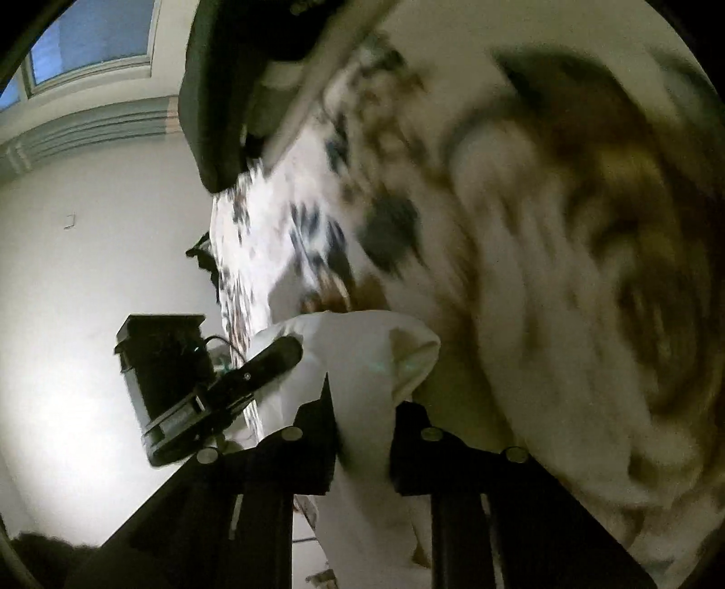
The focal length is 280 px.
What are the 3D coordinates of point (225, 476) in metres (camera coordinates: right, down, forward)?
(-0.039, 0.048, 0.063)

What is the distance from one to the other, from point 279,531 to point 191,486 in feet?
0.10

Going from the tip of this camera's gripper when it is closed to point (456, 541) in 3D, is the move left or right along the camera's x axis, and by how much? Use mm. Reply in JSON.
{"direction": "right", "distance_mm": 20}

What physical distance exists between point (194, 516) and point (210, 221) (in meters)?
2.14

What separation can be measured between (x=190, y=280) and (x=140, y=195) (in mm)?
814

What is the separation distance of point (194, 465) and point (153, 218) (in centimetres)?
218.1

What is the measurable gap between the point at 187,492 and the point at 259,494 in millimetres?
23

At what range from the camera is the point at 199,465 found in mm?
64

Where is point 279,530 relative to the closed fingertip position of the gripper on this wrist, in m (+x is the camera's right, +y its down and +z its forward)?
(-0.019, 0.014, -0.082)

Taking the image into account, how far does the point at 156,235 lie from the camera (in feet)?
5.11

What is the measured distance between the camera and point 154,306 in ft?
5.06

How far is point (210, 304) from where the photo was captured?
1.78 meters

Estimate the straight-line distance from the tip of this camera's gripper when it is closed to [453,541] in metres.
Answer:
0.09

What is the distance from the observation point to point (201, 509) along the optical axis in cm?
4.9

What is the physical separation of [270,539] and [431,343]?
10.0 cm

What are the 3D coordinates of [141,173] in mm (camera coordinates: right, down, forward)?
(-1647, -1026, 1433)

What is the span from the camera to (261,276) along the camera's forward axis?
39.4cm

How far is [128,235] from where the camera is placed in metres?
1.43

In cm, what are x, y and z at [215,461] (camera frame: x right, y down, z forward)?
(-4.3, 4.6, 6.7)

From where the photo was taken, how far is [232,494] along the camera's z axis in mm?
59

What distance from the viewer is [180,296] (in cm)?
166.2
